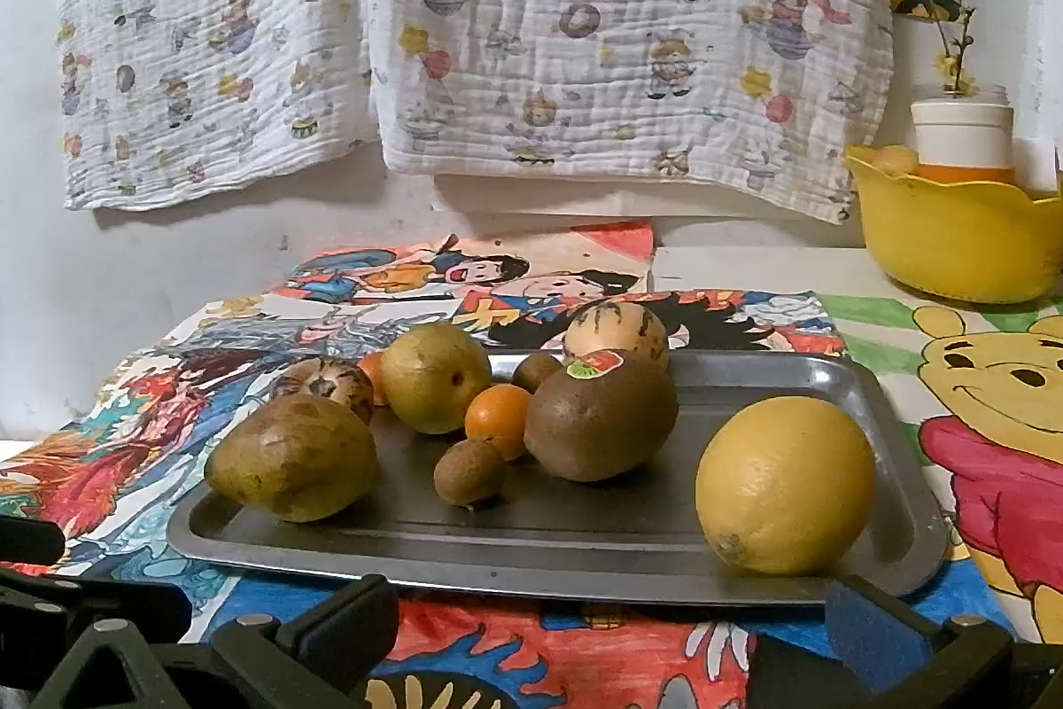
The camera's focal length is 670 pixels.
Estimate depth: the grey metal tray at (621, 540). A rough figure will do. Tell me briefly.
Along the camera's viewing axis, the grey metal tray at (621, 540) is 9 inches out.

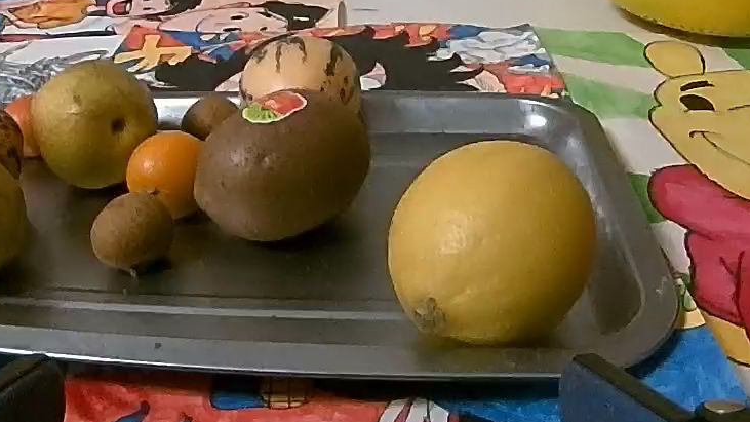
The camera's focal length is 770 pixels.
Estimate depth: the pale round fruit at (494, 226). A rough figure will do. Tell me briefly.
Along the camera's viewing axis, the pale round fruit at (494, 226) is 7 inches out.

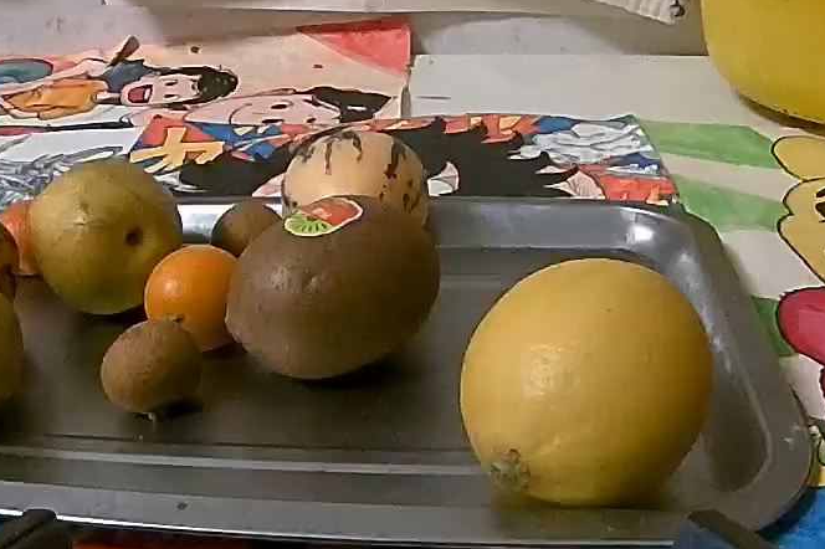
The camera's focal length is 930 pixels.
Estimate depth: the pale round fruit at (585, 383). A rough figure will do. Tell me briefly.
Along the camera's viewing axis, the pale round fruit at (585, 383) is 7 inches out.

